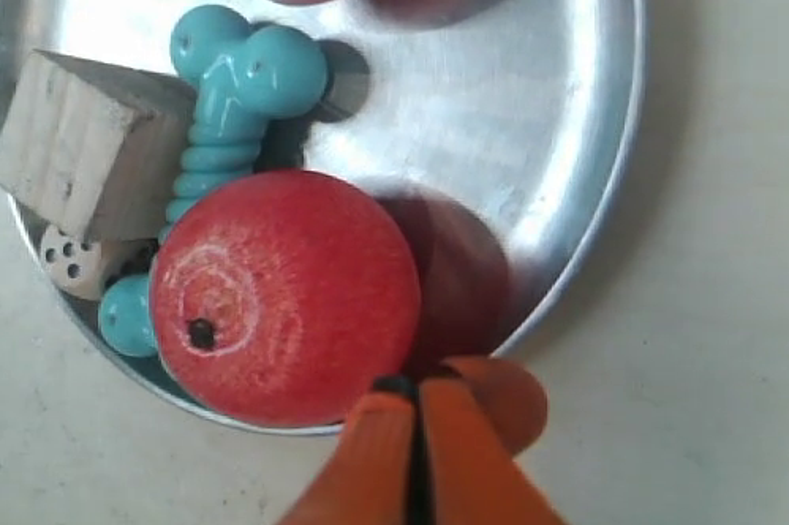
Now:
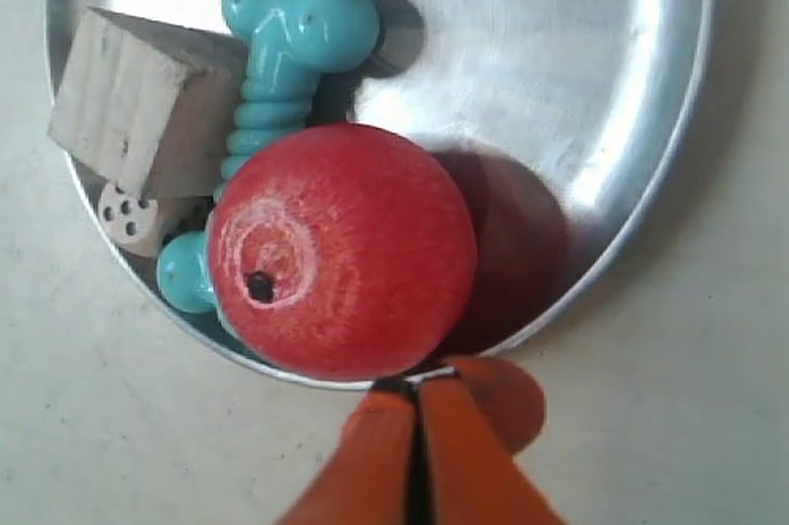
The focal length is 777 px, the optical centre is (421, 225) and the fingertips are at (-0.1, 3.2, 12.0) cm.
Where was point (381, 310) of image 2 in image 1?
[324, 358]
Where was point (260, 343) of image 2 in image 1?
[200, 391]
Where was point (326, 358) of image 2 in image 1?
[267, 405]
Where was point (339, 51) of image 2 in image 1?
[287, 98]
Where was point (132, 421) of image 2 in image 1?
[70, 466]
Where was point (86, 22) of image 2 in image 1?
[32, 65]
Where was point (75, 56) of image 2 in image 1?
[19, 97]
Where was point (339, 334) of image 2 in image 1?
[280, 381]
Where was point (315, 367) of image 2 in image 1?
[256, 414]
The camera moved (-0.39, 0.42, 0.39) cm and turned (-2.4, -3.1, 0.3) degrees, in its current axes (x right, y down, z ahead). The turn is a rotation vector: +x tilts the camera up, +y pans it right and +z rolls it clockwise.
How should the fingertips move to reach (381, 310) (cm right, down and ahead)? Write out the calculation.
Same point in image 1: (324, 358)
Lens distortion: small
Without the rotation = (324, 358) rotated by (2.4, 3.1, -0.3) degrees = (368, 324)
Disparity in y = 324 − 310 = 14 px
Pixels from centre = 324 − 225 = 99 px
Depth = (focal length × move down − pixels from centre × move ahead) / disparity = (777 × 0.42 − 99 × 0.39) / 14 = (326.34 − 38.61) / 14 = 287.73 / 14 = 20.6 cm
Right of the camera = (x − centre x) × depth / focal length = (381 − 421) × 20.6 / 777 = -1.1 cm
Down from the camera = (y − centre y) × depth / focal length = (310 − 225) × 20.6 / 777 = 2.3 cm
From the fingertips = (right, down, depth) − fingertips = (-1.1, 2.3, 20.6) − (-0.1, 3.2, 12.0) = (-1.0, -0.9, 8.6) cm
Would the fingertips close on that exact spot? no
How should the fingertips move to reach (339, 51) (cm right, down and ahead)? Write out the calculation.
Same point in image 1: (287, 98)
Lens distortion: small
Without the rotation = (287, 98) rotated by (2.4, 3.1, -0.3) degrees = (328, 66)
Disparity in y = 66 − 51 = 15 px
Pixels from centre = 66 − 225 = -159 px
Depth = (focal length × move down − pixels from centre × move ahead) / disparity = (777 × 0.42 − (-159) × 0.39) / 15 = (326.34 − (-62.01)) / 15 = 388.35 / 15 = 25.9 cm
Right of the camera = (x − centre x) × depth / focal length = (339 − 421) × 25.9 / 777 = -2.7 cm
Down from the camera = (y − centre y) × depth / focal length = (51 − 225) × 25.9 / 777 = -5.8 cm
From the fingertips = (right, down, depth) − fingertips = (-2.7, -5.8, 25.9) − (-0.1, 3.2, 12.0) = (-2.6, -9.0, 13.9) cm
Would the fingertips close on that exact spot? no
